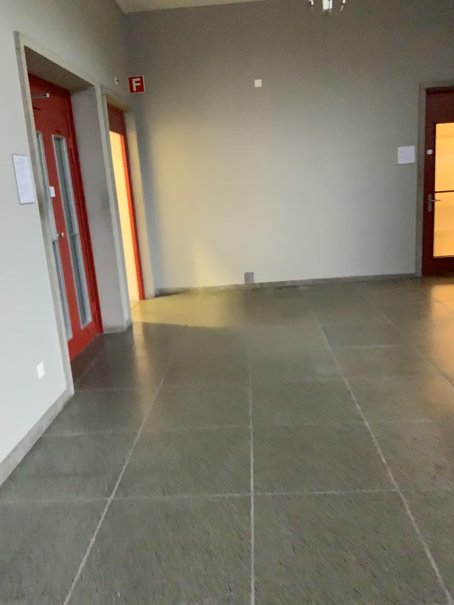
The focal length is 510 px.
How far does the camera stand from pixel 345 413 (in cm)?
314

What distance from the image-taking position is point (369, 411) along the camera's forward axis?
10.3 feet

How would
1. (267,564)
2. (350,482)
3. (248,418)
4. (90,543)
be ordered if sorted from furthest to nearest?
(248,418) → (350,482) → (90,543) → (267,564)

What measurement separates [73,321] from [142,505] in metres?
2.44

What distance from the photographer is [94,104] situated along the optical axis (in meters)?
4.99

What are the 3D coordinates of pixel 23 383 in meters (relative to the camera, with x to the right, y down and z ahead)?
(-1.22, 0.52, 3.04)

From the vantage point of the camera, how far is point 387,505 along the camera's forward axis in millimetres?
2266

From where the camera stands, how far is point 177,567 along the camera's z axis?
1.98 metres

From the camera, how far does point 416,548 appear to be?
6.55 feet

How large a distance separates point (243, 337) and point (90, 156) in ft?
7.65

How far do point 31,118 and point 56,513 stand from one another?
2.37 metres

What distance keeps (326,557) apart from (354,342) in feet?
8.56

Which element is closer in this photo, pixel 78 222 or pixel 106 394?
pixel 106 394

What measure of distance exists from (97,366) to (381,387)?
2.28m

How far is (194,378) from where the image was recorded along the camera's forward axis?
12.8 ft

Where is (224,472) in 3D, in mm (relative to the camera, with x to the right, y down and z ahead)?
(-7, 912, 2605)

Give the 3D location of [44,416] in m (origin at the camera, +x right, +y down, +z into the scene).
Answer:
(-1.16, 0.77, 3.22)

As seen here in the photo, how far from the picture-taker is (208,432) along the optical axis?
3.03 metres

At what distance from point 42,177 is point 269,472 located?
268 cm

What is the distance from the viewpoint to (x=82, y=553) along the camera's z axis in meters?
2.09

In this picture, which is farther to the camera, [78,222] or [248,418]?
[78,222]

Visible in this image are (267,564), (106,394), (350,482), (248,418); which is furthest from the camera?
(106,394)
